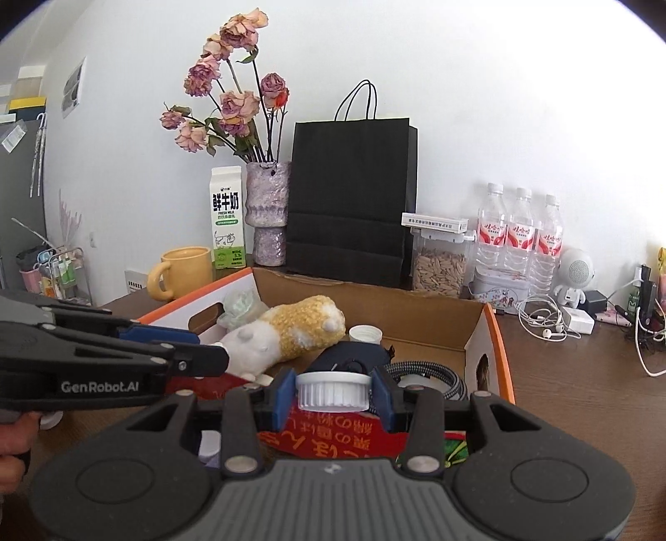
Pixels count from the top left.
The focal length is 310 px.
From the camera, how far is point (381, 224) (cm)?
56.1 centimeters
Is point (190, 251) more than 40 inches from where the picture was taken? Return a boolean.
false
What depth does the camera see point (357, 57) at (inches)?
21.6 inches
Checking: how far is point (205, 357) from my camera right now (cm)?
16.1 centimeters
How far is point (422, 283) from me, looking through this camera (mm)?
559 millimeters
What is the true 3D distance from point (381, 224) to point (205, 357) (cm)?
46.4 centimeters
